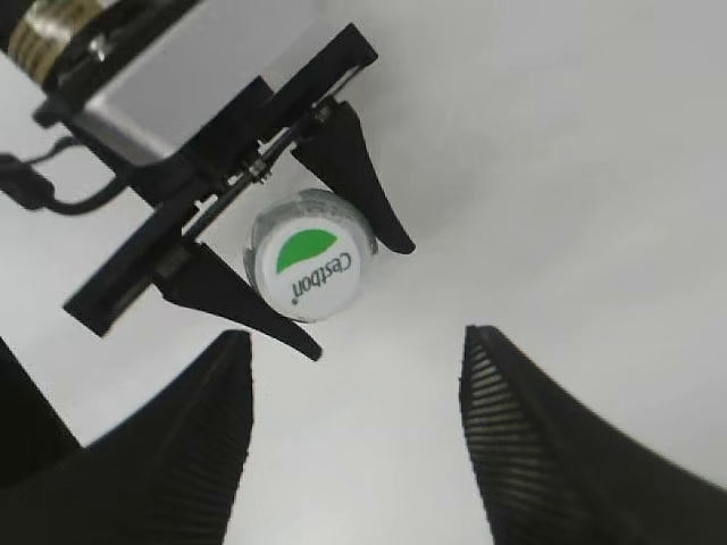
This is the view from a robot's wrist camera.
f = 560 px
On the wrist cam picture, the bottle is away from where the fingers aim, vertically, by 0.5 centimetres up.
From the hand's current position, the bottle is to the left.
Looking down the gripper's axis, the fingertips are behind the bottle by 5.4 centimetres.
